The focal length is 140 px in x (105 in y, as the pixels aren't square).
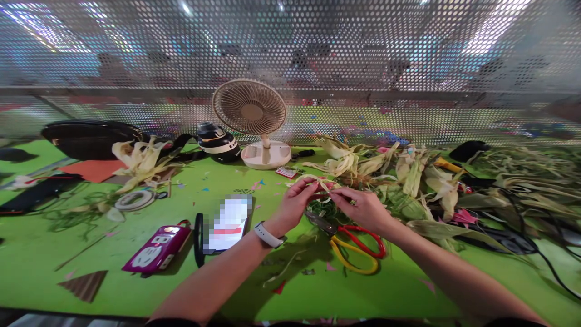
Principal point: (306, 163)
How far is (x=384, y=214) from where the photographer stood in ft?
0.76

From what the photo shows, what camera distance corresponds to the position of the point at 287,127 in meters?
0.64

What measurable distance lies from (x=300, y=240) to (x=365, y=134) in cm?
63.3

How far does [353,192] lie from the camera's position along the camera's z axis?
0.830ft

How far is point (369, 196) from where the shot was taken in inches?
9.43

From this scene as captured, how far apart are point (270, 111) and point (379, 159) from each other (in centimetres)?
43.6

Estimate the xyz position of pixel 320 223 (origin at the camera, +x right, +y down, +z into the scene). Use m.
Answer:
(0.034, 0.196, 0.351)

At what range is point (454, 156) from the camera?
597 mm

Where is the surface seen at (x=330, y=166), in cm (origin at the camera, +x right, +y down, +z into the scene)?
(8.0, 1.4, 47.5)

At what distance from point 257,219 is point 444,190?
52.8 cm

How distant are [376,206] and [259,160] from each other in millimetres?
420

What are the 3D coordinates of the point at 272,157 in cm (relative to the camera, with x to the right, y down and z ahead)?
(-12.6, -3.0, 52.9)

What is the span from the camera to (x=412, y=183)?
16.40 inches

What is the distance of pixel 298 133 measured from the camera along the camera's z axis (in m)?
0.66

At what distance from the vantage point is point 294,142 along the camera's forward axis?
2.158 ft

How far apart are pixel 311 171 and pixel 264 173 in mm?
171

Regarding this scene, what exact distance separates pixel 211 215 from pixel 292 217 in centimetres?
25.6

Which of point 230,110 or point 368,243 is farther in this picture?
point 230,110

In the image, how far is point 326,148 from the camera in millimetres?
531
